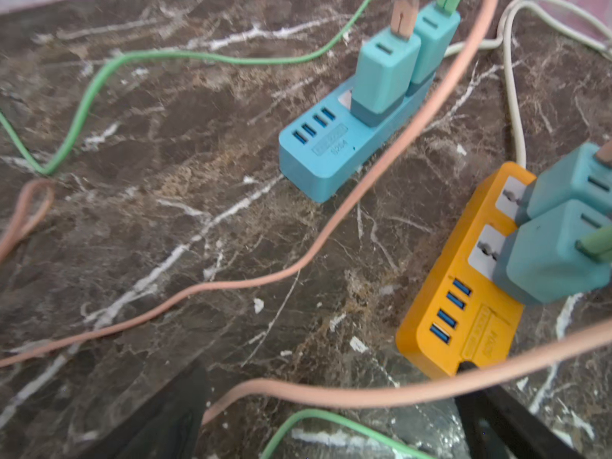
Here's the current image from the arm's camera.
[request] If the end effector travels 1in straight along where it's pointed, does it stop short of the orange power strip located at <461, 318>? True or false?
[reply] True.
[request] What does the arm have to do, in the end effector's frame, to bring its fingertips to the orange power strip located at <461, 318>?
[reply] Right 7.5cm, then down 2.3cm, then forward 4.9cm.
